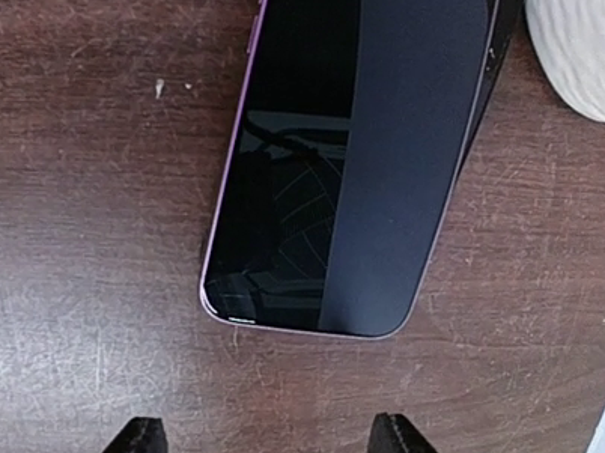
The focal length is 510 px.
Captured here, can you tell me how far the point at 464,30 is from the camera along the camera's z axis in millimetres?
146

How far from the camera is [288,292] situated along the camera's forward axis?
6.04 inches

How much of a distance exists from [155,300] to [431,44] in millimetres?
118

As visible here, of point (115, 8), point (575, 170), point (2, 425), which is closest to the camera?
point (115, 8)

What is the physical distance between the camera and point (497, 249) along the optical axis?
0.635 ft

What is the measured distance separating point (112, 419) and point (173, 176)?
3.65 inches

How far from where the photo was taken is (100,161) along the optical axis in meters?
0.14

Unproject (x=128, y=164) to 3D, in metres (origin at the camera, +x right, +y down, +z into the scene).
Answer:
(-0.052, -0.018, 0.145)

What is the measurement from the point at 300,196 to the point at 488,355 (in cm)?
12.3

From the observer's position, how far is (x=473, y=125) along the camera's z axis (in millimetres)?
162

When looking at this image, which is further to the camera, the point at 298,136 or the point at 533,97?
the point at 533,97

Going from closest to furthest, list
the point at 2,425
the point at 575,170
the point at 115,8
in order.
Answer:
the point at 115,8 → the point at 2,425 → the point at 575,170

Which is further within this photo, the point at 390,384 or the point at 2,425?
the point at 390,384

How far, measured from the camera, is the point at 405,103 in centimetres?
14.8

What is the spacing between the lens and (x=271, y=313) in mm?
155

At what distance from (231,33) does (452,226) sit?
10.4cm

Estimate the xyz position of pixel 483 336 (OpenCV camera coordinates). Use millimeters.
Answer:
(77, 47, 205)

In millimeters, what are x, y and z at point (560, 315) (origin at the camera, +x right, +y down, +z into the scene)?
(121, 44, 217)

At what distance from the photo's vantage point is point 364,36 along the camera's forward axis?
5.40 inches

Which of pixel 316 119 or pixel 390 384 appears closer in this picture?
pixel 316 119

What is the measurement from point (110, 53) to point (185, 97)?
0.03m

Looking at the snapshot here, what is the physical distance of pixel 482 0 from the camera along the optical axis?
0.474ft

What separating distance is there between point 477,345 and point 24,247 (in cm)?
17.8
